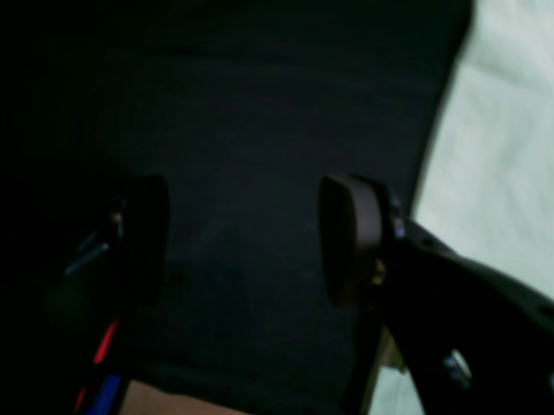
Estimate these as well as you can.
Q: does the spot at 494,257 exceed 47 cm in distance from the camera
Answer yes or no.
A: No.
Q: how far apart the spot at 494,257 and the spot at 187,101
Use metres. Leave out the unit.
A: 0.234
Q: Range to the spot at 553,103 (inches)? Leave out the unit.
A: 8.7
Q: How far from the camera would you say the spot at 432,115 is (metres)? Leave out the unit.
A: 0.223
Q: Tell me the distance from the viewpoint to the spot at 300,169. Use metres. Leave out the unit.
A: 0.223
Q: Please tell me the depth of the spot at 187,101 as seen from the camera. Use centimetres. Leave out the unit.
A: 23.2
